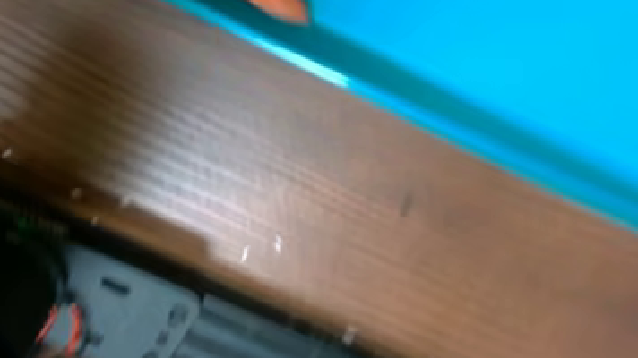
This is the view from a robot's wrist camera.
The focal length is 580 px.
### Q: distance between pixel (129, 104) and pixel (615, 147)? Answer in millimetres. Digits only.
222

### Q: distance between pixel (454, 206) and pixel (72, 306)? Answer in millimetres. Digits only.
199

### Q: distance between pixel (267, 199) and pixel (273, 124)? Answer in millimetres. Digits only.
40

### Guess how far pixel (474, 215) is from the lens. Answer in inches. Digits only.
11.9

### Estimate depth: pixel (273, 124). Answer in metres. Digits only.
0.272

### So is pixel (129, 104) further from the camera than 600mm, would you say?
No.

